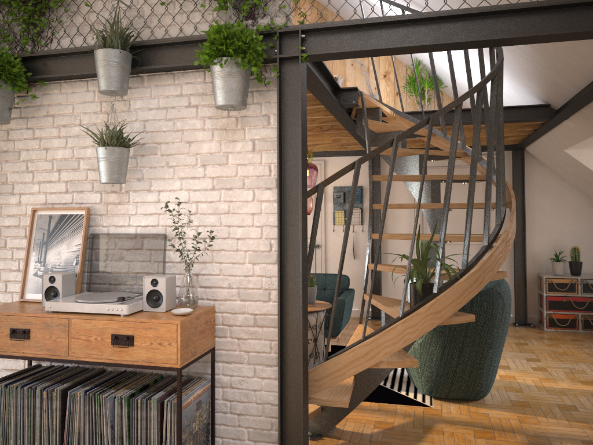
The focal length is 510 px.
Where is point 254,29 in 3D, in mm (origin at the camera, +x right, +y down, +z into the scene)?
(-230, -940, 2815)

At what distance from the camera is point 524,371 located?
4.85m

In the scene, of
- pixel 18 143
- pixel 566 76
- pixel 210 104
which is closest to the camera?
pixel 210 104

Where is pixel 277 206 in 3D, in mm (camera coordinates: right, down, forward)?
(-103, 32, 2803)

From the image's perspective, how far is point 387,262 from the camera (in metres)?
7.41

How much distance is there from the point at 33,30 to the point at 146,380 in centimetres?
228

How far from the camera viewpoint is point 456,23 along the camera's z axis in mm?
2648

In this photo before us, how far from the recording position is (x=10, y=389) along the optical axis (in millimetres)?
2787

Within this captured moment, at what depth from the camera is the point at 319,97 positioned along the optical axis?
3790 millimetres

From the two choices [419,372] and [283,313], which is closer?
[283,313]

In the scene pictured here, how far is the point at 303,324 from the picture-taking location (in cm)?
276

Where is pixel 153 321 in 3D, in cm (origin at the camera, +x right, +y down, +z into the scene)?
(-72, 60, 257)

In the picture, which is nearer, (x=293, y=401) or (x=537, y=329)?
(x=293, y=401)

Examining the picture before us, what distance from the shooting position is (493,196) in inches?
277

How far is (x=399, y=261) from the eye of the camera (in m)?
7.36

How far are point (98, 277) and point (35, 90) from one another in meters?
1.30

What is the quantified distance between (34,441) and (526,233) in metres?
6.24

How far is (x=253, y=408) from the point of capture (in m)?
2.91

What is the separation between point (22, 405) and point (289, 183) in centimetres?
187

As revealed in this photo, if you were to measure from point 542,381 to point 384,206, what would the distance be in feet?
9.16

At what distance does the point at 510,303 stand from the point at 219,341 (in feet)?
7.94

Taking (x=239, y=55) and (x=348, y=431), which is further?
(x=348, y=431)

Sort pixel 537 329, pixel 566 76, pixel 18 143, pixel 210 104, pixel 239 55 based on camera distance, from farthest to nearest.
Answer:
pixel 537 329
pixel 566 76
pixel 18 143
pixel 210 104
pixel 239 55
